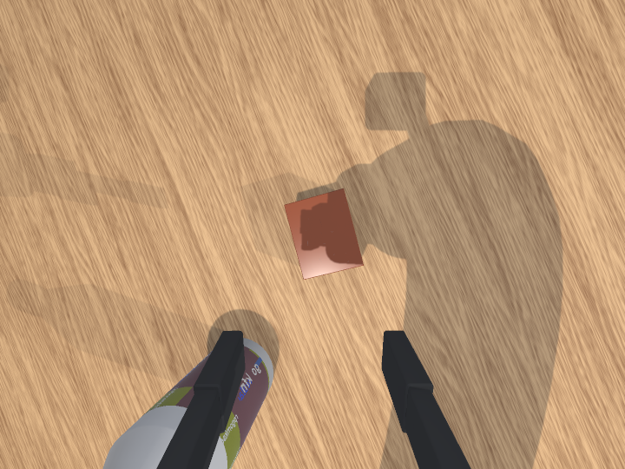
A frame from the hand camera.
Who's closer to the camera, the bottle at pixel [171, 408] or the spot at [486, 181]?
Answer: bottle at pixel [171, 408]
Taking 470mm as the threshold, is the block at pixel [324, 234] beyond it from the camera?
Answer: no
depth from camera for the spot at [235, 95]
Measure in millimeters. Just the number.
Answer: 269
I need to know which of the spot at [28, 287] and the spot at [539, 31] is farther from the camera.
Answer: spot at [28, 287]
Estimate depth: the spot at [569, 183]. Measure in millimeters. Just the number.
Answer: 236
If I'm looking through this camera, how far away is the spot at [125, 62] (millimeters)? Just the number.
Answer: 282
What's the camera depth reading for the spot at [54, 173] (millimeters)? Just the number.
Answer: 297
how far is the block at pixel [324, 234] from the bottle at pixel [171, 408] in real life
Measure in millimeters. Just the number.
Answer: 148
